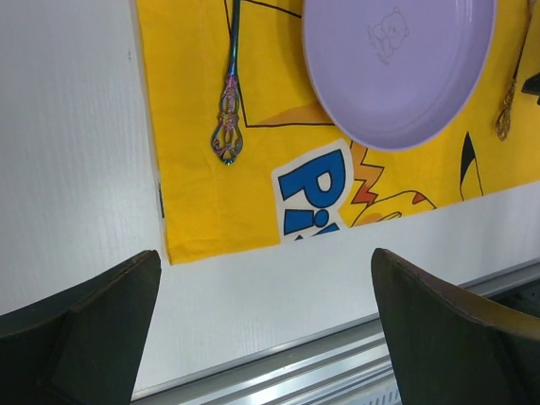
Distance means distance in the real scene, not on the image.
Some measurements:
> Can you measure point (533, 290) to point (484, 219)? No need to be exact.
roughly 195 millimetres
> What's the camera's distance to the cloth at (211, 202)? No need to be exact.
roughly 295 millimetres
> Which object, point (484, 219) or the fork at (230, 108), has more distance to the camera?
point (484, 219)
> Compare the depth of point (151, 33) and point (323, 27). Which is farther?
point (323, 27)
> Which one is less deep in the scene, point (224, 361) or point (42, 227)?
point (42, 227)
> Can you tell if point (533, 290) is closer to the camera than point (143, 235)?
no
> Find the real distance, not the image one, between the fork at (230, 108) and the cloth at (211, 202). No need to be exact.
roughly 74 millimetres
